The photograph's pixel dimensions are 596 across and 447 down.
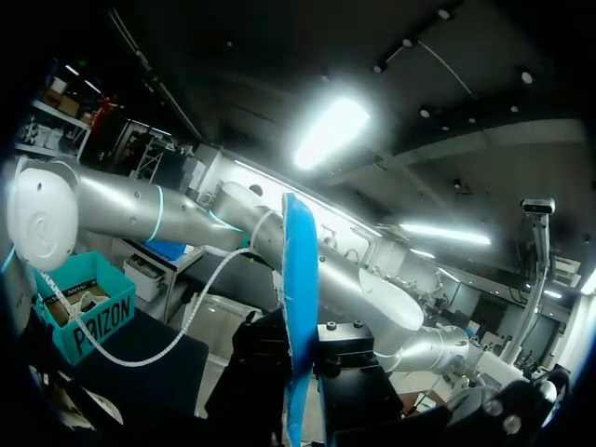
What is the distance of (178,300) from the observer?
1150mm

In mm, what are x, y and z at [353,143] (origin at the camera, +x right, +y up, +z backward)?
(677, 1336, -2732)

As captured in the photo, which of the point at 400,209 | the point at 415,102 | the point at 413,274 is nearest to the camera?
the point at 415,102

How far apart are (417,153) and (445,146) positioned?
43.1 cm

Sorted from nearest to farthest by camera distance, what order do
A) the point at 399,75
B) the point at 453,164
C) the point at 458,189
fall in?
the point at 399,75
the point at 453,164
the point at 458,189

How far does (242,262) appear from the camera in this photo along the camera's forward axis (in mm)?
1996

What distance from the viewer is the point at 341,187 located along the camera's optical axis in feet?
15.592

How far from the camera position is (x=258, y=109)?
273.7 cm

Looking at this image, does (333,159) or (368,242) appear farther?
(368,242)

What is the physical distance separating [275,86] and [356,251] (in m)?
4.406

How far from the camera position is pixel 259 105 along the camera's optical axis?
2624mm

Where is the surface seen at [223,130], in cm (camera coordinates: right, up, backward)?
(-209.0, 248.7, -406.5)

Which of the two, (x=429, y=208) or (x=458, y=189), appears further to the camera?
(x=429, y=208)

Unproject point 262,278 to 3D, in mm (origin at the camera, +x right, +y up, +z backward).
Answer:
(-444, -450, -1803)

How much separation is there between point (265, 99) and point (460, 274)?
6.772 m

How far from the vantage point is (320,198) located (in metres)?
4.867

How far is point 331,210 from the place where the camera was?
5.107m

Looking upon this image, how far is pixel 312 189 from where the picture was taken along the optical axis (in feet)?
15.782

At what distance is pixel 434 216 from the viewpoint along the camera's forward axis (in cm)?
351.0

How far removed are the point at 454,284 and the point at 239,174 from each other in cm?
705.1

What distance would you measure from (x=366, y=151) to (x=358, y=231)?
9.104ft

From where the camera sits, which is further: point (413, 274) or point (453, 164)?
point (413, 274)

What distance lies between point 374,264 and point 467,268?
3264 mm
